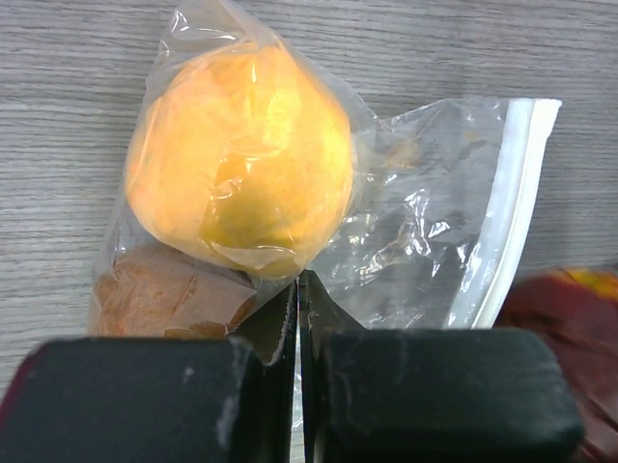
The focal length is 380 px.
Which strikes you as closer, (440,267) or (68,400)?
(68,400)

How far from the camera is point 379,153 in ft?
0.497

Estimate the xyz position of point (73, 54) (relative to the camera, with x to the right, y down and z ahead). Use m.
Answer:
(-0.076, -0.058, 0.121)

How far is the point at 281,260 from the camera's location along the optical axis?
116 mm

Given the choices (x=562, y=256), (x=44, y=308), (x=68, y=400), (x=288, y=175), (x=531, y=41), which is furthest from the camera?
(x=562, y=256)

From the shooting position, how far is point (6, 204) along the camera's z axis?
12.4 centimetres

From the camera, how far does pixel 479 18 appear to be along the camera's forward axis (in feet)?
0.495

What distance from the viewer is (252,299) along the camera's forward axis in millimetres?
121

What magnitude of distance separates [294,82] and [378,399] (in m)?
0.096

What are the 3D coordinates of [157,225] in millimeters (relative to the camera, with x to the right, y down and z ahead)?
(-42, -2, 104)

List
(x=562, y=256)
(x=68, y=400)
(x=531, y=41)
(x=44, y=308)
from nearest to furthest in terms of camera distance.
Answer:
(x=68, y=400)
(x=44, y=308)
(x=531, y=41)
(x=562, y=256)

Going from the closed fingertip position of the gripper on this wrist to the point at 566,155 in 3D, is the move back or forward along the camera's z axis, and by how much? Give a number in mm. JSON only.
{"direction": "forward", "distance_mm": 24}

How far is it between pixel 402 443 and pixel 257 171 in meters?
0.084

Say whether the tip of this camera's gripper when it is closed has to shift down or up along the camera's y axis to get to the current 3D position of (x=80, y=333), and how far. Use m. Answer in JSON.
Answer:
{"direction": "down", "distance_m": 0.018}

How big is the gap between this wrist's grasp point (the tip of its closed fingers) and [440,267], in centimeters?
6.1

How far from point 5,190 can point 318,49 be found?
0.117m

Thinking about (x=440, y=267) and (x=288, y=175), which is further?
(x=440, y=267)

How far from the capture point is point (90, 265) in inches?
5.28

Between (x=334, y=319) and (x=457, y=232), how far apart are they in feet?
0.303

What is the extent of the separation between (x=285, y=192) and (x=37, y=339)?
107 millimetres

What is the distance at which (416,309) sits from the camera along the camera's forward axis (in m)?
0.163

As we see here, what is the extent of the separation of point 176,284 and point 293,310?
39 millimetres

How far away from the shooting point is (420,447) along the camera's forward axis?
0.029m

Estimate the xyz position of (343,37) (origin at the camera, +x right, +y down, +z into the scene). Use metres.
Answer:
(0.012, -0.073, 0.140)

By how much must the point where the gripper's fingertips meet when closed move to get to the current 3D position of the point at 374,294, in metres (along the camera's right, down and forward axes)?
(0.031, 0.008, 0.012)

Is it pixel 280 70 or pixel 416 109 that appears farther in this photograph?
pixel 416 109

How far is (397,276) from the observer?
16.2 cm
